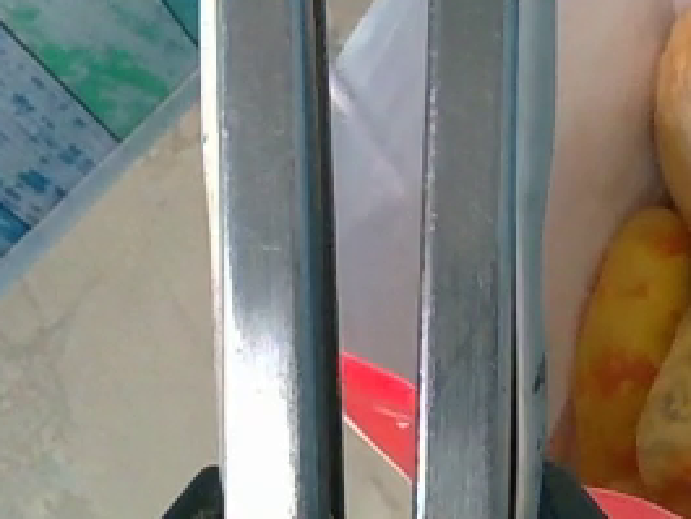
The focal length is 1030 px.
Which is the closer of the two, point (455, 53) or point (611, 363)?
point (455, 53)

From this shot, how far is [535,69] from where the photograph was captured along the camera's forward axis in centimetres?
8.3

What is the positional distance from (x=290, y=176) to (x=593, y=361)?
1.079 feet

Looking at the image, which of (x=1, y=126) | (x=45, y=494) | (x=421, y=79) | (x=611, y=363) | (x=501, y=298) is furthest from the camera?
(x=1, y=126)

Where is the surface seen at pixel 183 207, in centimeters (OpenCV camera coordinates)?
(-9.1, -3.0, 57.9)

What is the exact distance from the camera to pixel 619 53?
0.36 metres

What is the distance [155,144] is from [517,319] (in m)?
0.55

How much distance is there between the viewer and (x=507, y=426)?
0.260 ft

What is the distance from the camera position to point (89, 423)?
1.770ft

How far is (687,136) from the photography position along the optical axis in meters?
0.37

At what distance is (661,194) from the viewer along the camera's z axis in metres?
0.43

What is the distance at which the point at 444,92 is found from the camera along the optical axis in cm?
8.0

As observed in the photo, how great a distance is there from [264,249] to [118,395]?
479 mm

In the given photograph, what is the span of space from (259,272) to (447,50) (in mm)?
23

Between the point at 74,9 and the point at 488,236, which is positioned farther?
the point at 74,9

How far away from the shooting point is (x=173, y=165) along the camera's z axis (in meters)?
0.59

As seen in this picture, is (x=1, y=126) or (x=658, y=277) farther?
(x=1, y=126)

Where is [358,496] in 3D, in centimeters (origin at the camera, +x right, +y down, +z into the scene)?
(0.6, 10.6, 47.1)

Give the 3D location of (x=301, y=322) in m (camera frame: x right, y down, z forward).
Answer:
(-0.003, 0.005, 0.079)

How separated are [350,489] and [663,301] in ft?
0.56

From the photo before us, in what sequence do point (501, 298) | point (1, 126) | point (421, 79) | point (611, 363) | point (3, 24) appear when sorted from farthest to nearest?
point (1, 126) > point (3, 24) > point (611, 363) > point (421, 79) > point (501, 298)

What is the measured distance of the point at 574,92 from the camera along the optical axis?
13.68 inches

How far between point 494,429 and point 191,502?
0.03 metres
